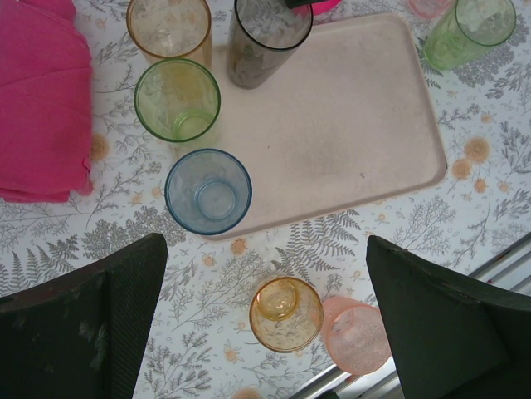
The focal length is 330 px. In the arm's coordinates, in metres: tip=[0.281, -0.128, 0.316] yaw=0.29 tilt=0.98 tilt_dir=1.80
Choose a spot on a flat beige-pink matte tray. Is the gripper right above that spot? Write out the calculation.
Flat beige-pink matte tray: at (348, 125)
Where the gripper would land: (249, 237)
Offset right in the image: about 0.144 m
Offset up in the image: about 0.162 m
Image right, in the arm's axes = (cos(yaw), sin(yaw)) = (cos(0.29), sin(0.29)) = (0.958, 0.286)
Image up, in the arm's axes = (-sin(yaw), cos(yaw)) = (-0.286, 0.958)
Move = offset right * image right + offset up * image up = 0.144 * (0.958, 0.286) + 0.162 * (-0.286, 0.958) = (0.092, 0.196) m
New position = tip + move = (0.281, -0.128) + (0.092, 0.196) = (0.373, 0.068) m
Length of the move = sqrt(0.092^2 + 0.196^2) = 0.217 m
Lined up (within 0.02 m)? 0.217 >= 0.02, so no
